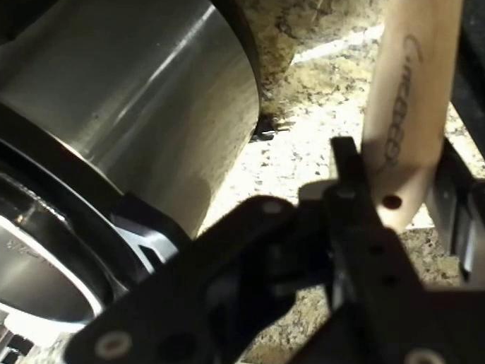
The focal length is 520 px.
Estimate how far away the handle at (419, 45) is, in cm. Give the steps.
Physical span ≈ 2.1 cm
Endpoints: (381, 39), (456, 52)
Span in pixels = √((456 − 381)² + (52 − 39)²) = 76 px
Distance = focal length × physical span / span in pixels = 520 × 2.1 / 76 = 14.4 cm
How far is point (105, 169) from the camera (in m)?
0.251
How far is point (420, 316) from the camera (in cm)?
7.8
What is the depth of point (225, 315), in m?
0.102
